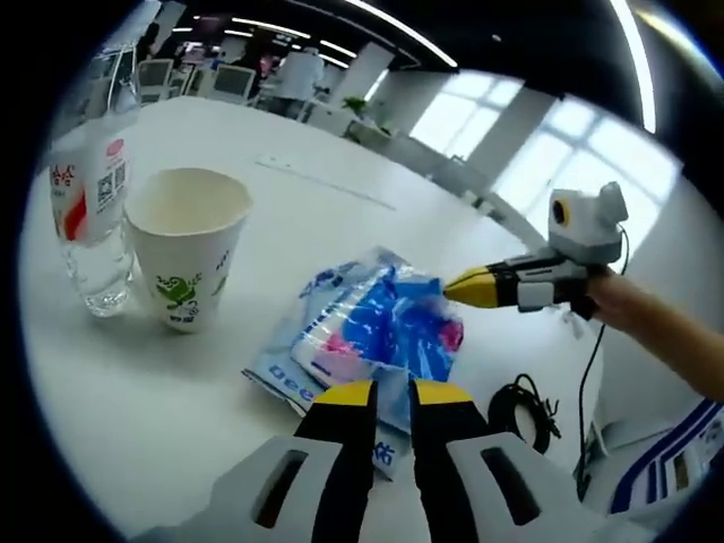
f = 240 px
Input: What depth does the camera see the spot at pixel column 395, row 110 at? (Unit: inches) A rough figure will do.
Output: 165 inches or so.
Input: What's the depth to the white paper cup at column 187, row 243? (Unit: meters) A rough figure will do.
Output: Roughly 0.07 meters from the viewpoint.
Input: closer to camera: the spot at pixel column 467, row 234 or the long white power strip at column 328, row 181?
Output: The long white power strip at column 328, row 181 is nearer.
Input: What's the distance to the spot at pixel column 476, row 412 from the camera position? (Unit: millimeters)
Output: The spot at pixel column 476, row 412 sits about 74 millimeters away.
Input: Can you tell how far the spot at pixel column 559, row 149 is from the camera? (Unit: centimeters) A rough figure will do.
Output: I'd say 183 centimeters.
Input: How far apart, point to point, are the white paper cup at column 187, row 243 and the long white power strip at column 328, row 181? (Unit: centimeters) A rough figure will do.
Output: Approximately 37 centimeters.
